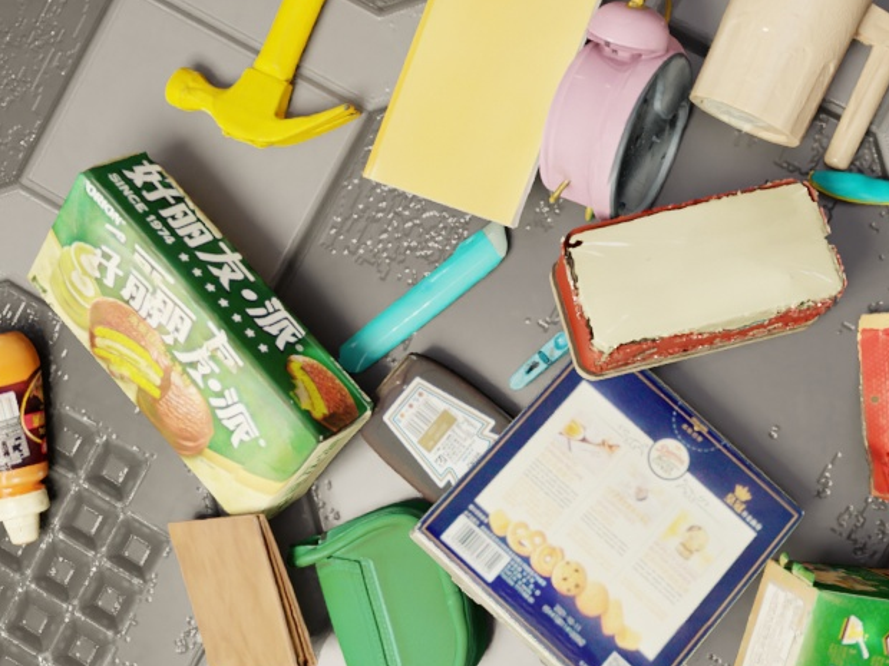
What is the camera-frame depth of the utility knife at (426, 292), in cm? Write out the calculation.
Opposite edges: (345, 370), (506, 231)
True span across the line of sight ~ 14.7 cm
Span in the image = sqrt((506 - 345)**2 + (370 - 231)**2) = 213 px
Focal length ~ 1320 px
Distance from the camera = focal length * true span / span in the image = 1320 * 14.7 / 213 = 91.1 cm
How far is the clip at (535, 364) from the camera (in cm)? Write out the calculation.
Opposite edges: (509, 389), (567, 336)
True span across the line of sight ~ 5.3 cm
Span in the image = sqrt((567 - 509)**2 + (389 - 336)**2) = 79 px
Distance from the camera = focal length * true span / span in the image = 1320 * 5.3 / 79 = 88.6 cm
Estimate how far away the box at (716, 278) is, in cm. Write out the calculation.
Opposite edges: (559, 313), (834, 244)
True span across the line of sight ~ 17.7 cm
Span in the image = sqrt((834 - 559)**2 + (313 - 244)**2) = 284 px
Distance from the camera = focal length * true span / span in the image = 1320 * 17.7 / 284 = 82.3 cm
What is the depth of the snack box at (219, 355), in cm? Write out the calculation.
Opposite edges: (67, 196), (317, 478)
True span across the line of sight ~ 25.2 cm
Span in the image = sqrt((317 - 67)**2 + (478 - 196)**2) = 377 px
Distance from the camera = focal length * true span / span in the image = 1320 * 25.2 / 377 = 88.2 cm
